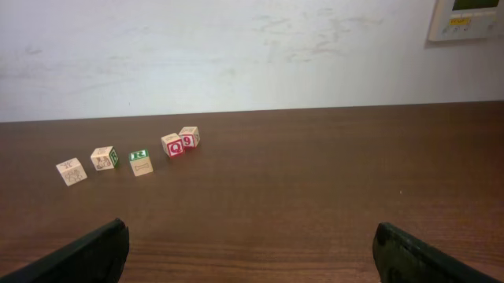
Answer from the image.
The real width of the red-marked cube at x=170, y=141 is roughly 4 cm.
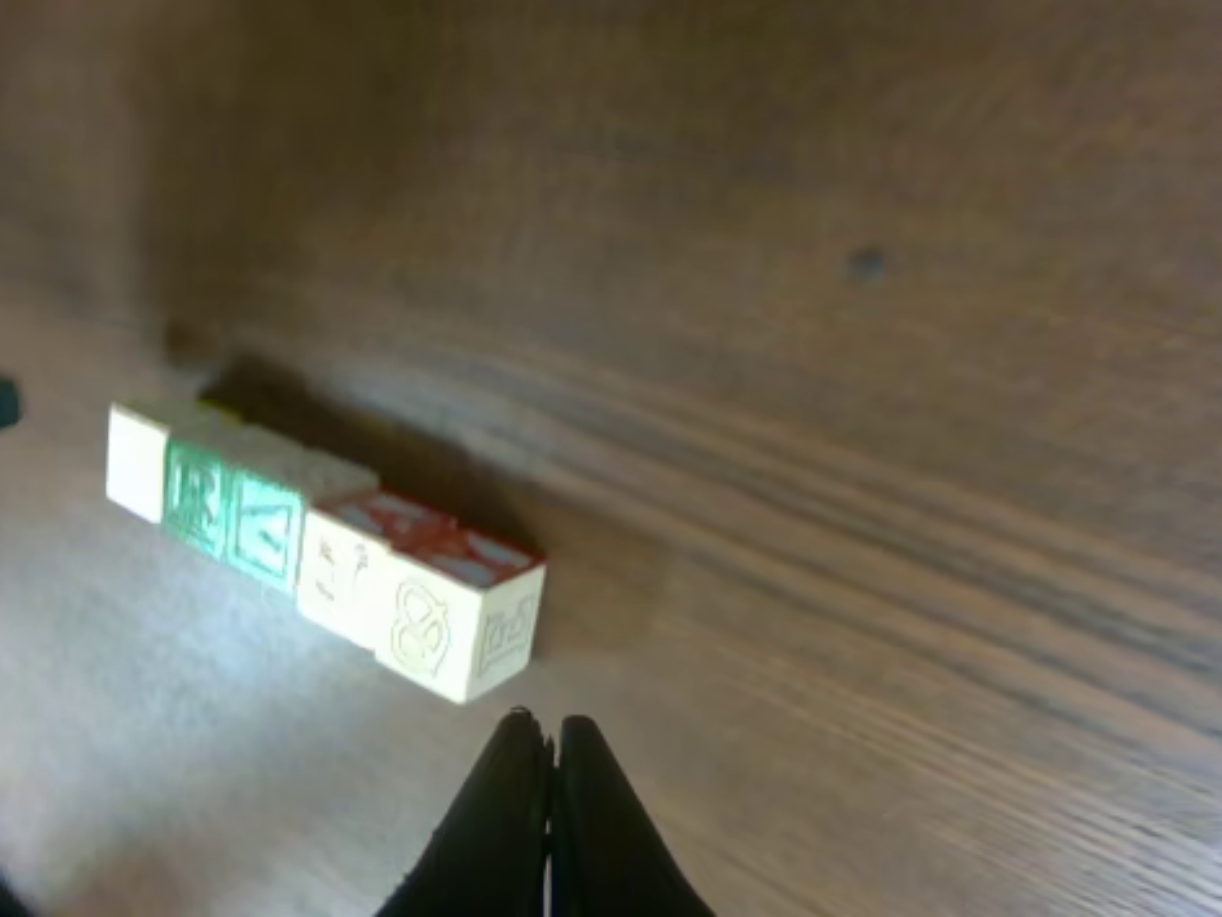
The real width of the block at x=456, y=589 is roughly 4 cm.
